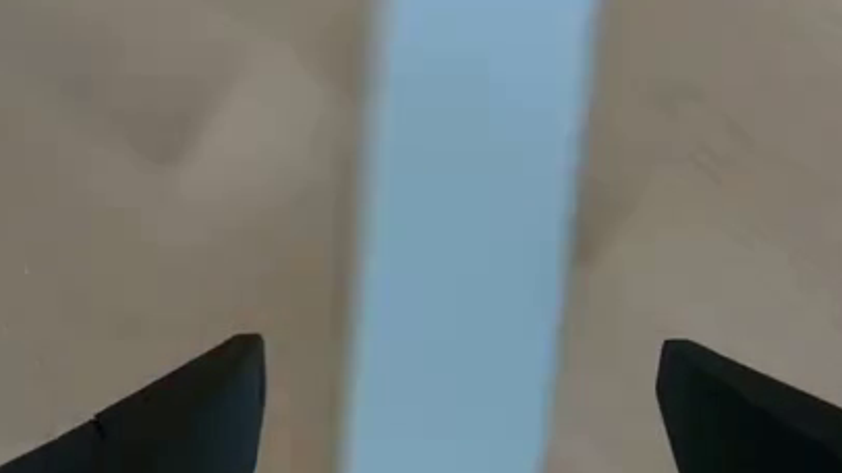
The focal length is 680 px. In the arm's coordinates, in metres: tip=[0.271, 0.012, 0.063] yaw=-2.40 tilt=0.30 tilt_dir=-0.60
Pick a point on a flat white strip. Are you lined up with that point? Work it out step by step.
Flat white strip: pixel (473, 187)
Spot straight below the gripper: (450, 305)
Offset right in the picture ≈ 0.006 m
Offset up in the picture ≈ 0.031 m
Picture right, in the arm's axes = (cos(yaw), sin(yaw)) = (cos(-2.40), sin(-2.40)) = (-0.737, -0.675)
Picture up, in the arm's axes = (-sin(yaw), cos(yaw)) = (0.675, -0.737)
Move = offset right * picture right + offset up * picture up = 0.006 * (-0.737, -0.675) + 0.031 * (0.675, -0.737) = (0.017, -0.027) m
Goal = tip + move = (0.271, 0.012) + (0.017, -0.027) = (0.288, -0.015) m
Distance to move = sqrt(0.017^2 + (-0.027)^2) = 0.032 m
Lined up (within 0.02 m)? 0.032 >= 0.02, so no
